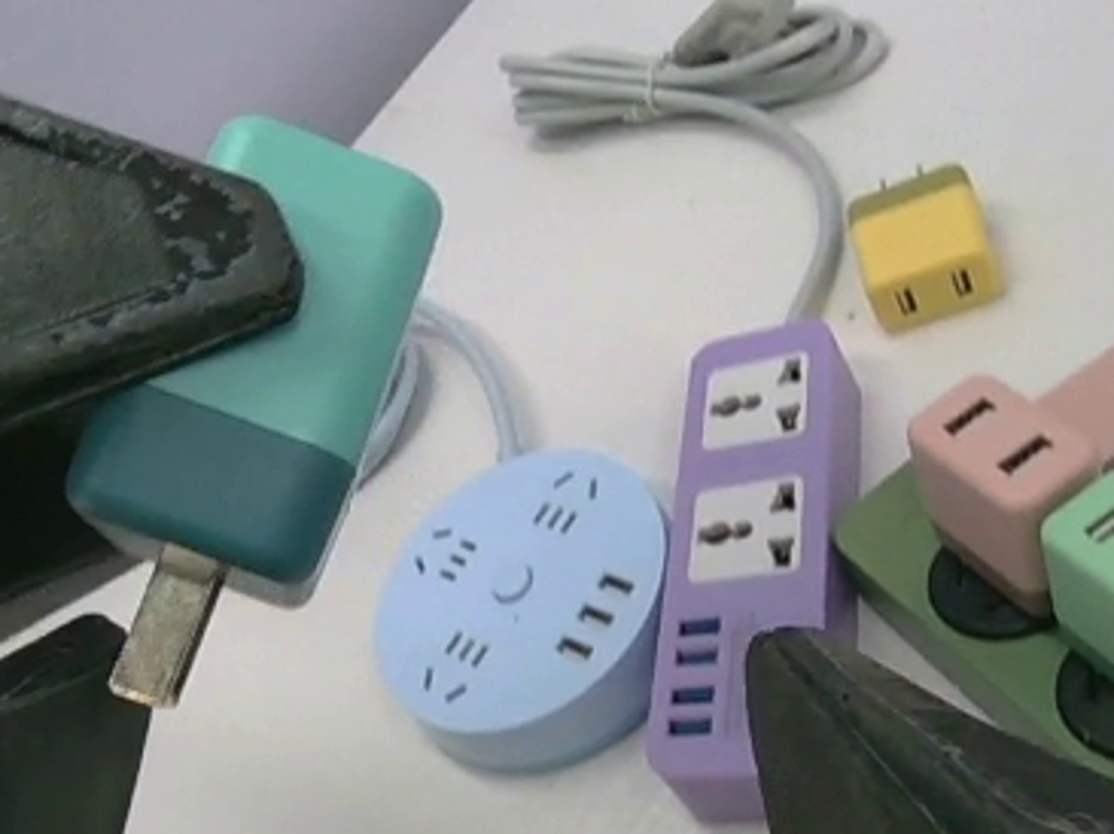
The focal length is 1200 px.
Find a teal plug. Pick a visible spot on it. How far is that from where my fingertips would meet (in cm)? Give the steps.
Where the fingertips would meet: pixel (443, 655), depth ~ 14.9 cm
Teal plug: pixel (217, 467), depth ~ 11.8 cm
Ahead = object depth - fingertip depth = 11.8 - 14.9 = -3.1 cm
Right of the fingertips ~ -2.2 cm
Down from the fingertips ~ -2.2 cm
Straight-line distance = sqrt(ahead**2 + right**2 + down**2) = sqrt((-3.1)**2 + (-2.2)**2 + (-2.2)**2) = 4.4 cm
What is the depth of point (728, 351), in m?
0.401
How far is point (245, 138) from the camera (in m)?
0.126
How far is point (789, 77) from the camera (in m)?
0.493
